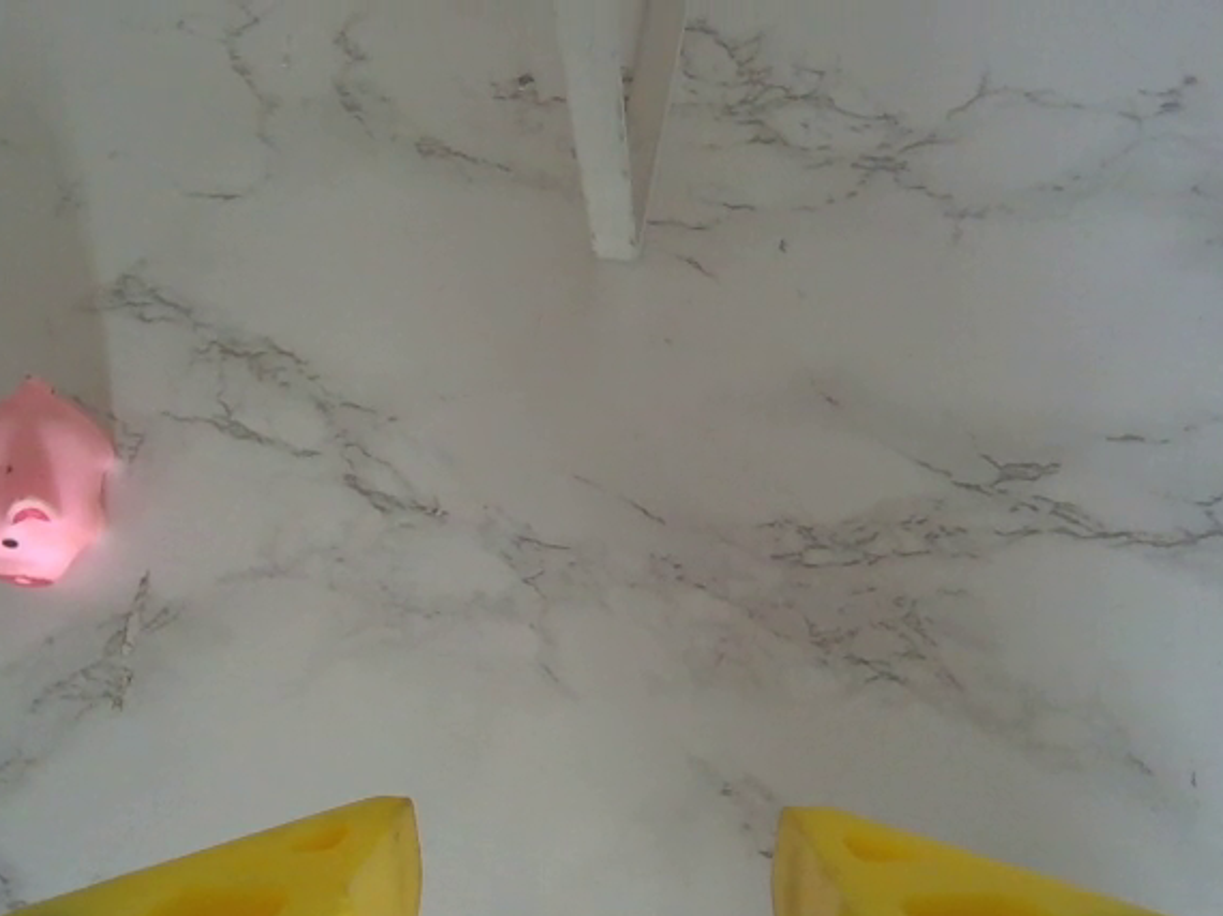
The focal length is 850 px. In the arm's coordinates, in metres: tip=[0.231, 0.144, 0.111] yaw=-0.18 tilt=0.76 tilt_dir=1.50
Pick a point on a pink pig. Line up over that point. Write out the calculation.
Pink pig: at (24, 503)
Spot straight below the gripper: (645, 829)
Gap right in the picture: about -0.141 m
Gap up in the picture: about 0.070 m
Picture right, in the arm's axes = (cos(yaw), sin(yaw)) = (cos(-0.18), sin(-0.18)) = (0.984, -0.179)
Picture up, in the arm's axes = (-sin(yaw), cos(yaw)) = (0.179, 0.984)
Move = gap right * picture right + gap up * picture up = -0.141 * (0.984, -0.179) + 0.070 * (0.179, 0.984) = (-0.126, 0.094) m
Target = tip + move = (0.231, 0.144) + (-0.126, 0.094) = (0.105, 0.238) m
Length of the move = sqrt((-0.126)^2 + 0.094^2) = 0.157 m
Already lined up (within 0.02 m)? 0.157 >= 0.02, so no
